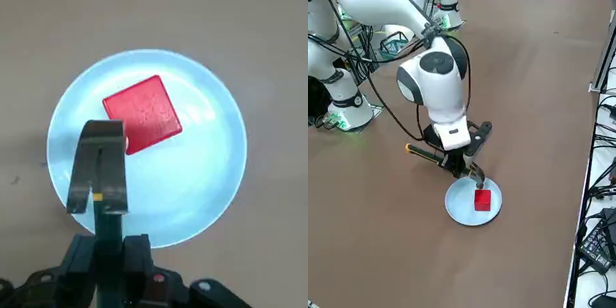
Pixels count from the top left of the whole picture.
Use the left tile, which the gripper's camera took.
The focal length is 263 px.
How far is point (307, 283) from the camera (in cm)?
27.7
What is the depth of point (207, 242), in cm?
27.3
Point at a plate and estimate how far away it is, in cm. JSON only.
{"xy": [194, 183], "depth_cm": 26.2}
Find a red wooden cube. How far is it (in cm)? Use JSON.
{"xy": [143, 115], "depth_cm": 21.2}
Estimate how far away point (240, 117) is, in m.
0.24
